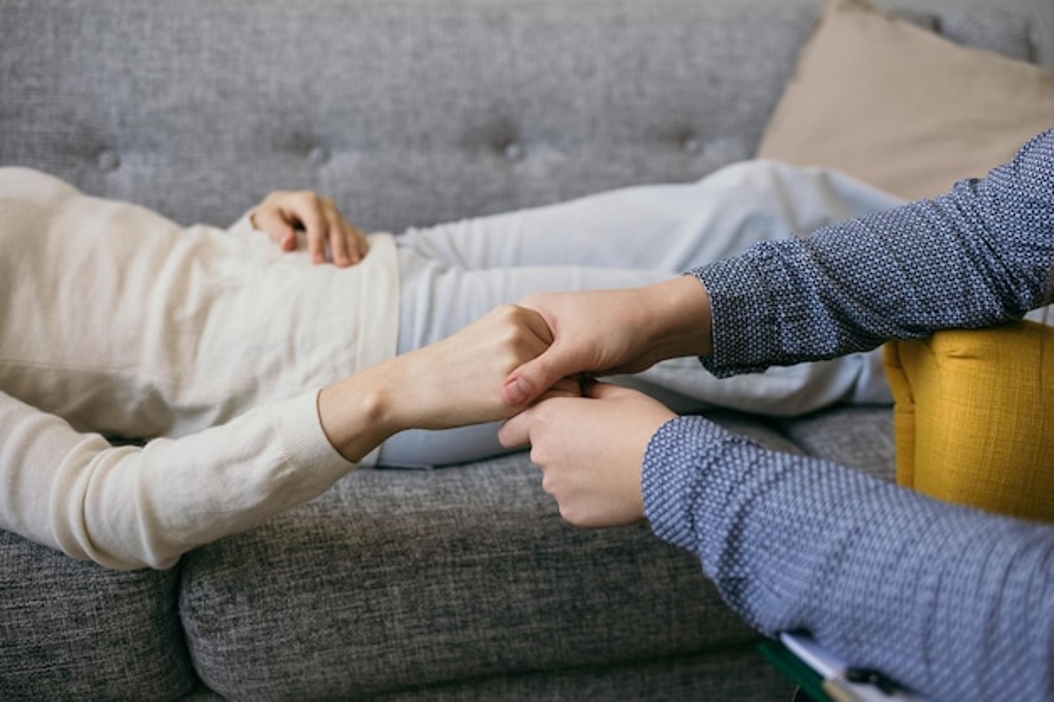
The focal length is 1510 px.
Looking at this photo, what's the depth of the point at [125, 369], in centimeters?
108.0 cm
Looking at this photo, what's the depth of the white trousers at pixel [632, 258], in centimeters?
126.0 cm
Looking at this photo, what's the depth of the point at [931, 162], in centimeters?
135.0 cm
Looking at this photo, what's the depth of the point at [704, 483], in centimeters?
85.8 cm
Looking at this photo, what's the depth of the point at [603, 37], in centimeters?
145.5 cm
